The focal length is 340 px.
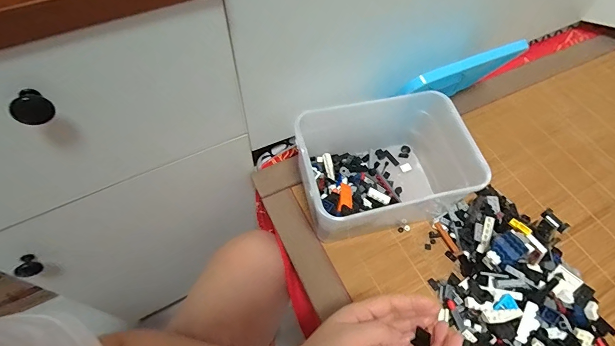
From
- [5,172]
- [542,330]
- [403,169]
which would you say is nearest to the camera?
[5,172]

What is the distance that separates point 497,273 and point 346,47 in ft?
1.209

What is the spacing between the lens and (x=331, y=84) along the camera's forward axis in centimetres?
50.8

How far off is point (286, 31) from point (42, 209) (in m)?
0.350

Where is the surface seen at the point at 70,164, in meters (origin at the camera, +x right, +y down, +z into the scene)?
(-0.259, -0.010, 0.373)

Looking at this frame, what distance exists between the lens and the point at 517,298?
42.2 cm

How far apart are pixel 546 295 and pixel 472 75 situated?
340 millimetres

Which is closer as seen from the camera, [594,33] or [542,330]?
[542,330]

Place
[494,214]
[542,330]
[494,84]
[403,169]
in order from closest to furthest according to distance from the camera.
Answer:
1. [542,330]
2. [494,214]
3. [403,169]
4. [494,84]

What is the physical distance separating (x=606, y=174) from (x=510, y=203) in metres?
0.193

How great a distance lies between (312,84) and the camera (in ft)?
1.598

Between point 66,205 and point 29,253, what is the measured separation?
0.099 meters

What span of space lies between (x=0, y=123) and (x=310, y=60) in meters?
0.338

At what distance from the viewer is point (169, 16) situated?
11.69 inches

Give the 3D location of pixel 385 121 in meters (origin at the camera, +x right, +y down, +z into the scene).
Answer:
(0.114, -0.076, 0.497)

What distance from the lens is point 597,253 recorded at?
0.485m

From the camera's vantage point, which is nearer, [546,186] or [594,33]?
[546,186]

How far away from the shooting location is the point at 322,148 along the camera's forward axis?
51.8cm

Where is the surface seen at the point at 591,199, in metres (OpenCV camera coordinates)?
(0.440, 0.040, 0.528)

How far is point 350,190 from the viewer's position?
18.97 inches

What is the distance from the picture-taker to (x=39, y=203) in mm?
385

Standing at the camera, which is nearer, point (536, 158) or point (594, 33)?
point (536, 158)

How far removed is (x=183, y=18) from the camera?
30.5cm
